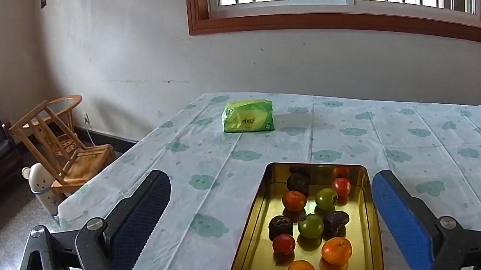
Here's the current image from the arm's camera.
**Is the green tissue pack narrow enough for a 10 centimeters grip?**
yes

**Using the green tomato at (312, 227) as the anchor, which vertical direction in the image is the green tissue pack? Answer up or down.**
up

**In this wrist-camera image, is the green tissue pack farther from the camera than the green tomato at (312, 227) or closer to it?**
farther

